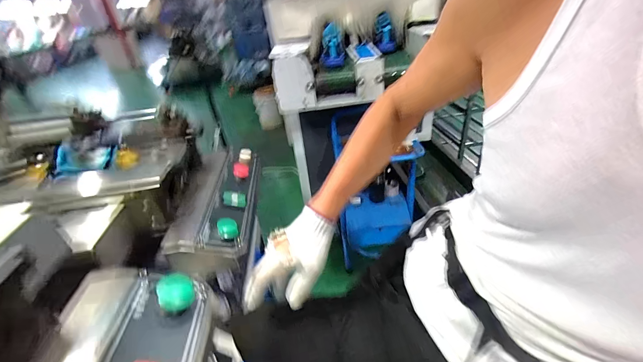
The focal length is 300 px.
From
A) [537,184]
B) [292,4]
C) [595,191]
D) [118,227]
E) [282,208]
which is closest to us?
[595,191]

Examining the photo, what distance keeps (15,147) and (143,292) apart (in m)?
0.664

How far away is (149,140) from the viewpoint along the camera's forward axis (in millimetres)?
794

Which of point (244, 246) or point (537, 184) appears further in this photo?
point (244, 246)

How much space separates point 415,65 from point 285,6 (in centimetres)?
98.8

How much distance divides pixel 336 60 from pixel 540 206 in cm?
115.7

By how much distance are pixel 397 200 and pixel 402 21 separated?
0.862 metres

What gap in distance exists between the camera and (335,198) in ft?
1.624

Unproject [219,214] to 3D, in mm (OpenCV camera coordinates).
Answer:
(-228, 75, 672)

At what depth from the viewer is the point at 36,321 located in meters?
0.305

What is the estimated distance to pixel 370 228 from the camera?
5.154ft

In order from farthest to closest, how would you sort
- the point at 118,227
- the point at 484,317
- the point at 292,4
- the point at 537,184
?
the point at 292,4, the point at 118,227, the point at 484,317, the point at 537,184

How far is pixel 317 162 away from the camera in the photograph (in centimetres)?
177.5

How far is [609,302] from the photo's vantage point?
0.233m

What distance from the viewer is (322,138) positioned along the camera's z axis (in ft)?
5.190

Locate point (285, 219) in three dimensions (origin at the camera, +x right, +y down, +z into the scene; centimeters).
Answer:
(-22.6, 24.5, 190.0)

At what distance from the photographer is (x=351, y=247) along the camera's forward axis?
1544mm

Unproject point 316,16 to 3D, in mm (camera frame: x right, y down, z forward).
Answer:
(-24, -730, 1338)

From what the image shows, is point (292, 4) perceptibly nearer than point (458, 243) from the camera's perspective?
No

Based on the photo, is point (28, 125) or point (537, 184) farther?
point (28, 125)

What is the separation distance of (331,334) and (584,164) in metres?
0.414

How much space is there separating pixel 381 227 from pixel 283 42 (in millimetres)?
1048

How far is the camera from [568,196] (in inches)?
8.63
